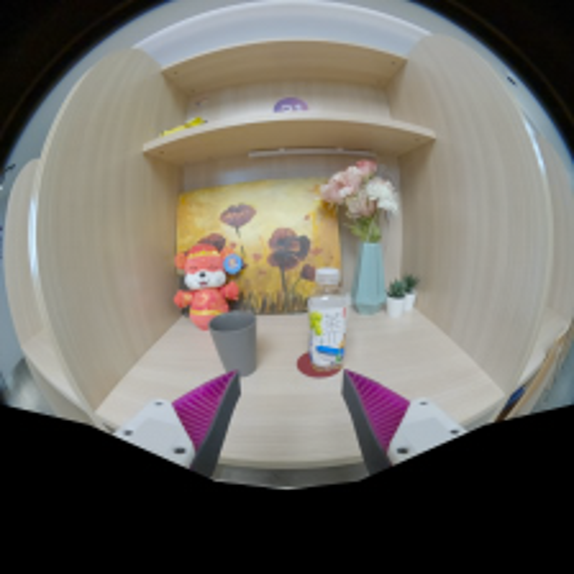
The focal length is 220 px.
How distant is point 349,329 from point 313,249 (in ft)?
0.796

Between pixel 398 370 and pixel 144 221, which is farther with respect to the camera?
pixel 144 221

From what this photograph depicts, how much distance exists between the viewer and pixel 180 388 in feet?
1.138

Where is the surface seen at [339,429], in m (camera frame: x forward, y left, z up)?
(0.257, -0.071, -0.197)

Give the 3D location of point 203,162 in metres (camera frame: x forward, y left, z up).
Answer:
(0.635, 0.283, 0.417)

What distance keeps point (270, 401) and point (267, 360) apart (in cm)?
12.0

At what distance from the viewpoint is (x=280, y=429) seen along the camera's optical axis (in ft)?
0.875

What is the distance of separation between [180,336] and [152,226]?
307mm

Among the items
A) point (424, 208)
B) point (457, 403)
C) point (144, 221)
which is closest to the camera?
point (457, 403)

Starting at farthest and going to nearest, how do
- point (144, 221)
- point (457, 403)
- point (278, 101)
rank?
point (278, 101)
point (144, 221)
point (457, 403)

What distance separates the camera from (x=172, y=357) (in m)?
0.445

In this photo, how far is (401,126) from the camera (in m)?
0.370

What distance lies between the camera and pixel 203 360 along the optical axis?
0.441m

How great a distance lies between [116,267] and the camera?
36.8 cm

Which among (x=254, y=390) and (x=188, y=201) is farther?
(x=188, y=201)

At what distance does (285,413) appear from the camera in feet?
0.973

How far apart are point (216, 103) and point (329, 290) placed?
763 millimetres

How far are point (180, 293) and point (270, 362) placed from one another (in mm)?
315

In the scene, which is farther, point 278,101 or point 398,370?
point 278,101

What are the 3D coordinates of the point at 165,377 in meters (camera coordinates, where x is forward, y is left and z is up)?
(0.371, 0.244, -0.183)

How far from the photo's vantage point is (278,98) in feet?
1.835

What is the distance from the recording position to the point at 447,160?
35.6 centimetres

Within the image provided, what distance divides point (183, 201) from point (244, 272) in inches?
12.61
